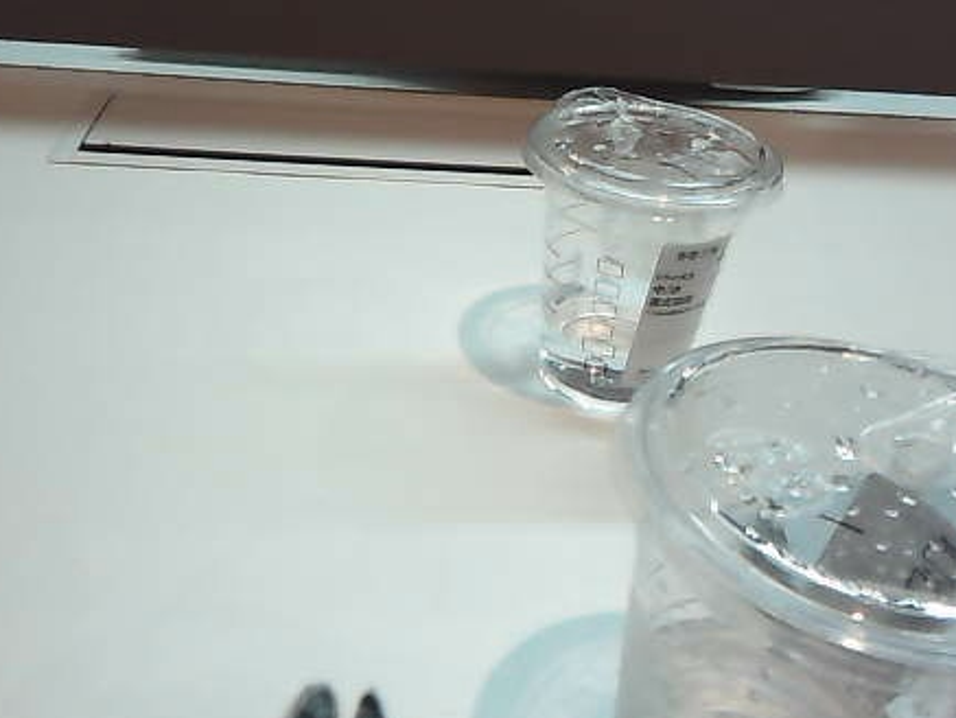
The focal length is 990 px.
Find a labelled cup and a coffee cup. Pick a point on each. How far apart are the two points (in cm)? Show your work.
Labelled cup: pixel (642, 255), depth: about 36.9 cm
Coffee cup: pixel (860, 616), depth: about 16.8 cm
Difference in the image plane: about 7.7 cm
Depth difference = 36.9 - 16.8 = 20.1 cm
Straight-line distance = sqrt(difference in the image plane^2 + depth difference^2) = sqrt(7.7^2 + 20.1^2) = 21.5 cm
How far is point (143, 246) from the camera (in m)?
0.506
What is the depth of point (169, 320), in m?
0.450
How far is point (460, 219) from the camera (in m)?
0.565
